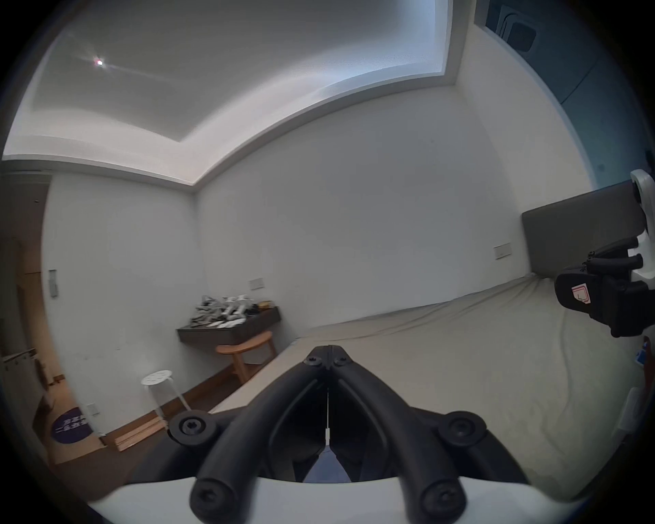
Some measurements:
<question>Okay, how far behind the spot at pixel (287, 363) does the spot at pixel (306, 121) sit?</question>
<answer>0.48 metres</answer>
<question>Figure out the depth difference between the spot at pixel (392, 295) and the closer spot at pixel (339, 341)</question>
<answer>0.23 metres</answer>
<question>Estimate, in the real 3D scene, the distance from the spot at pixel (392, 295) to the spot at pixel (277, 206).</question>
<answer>1.26 metres</answer>
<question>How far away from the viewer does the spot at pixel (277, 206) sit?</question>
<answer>1.70 metres</answer>
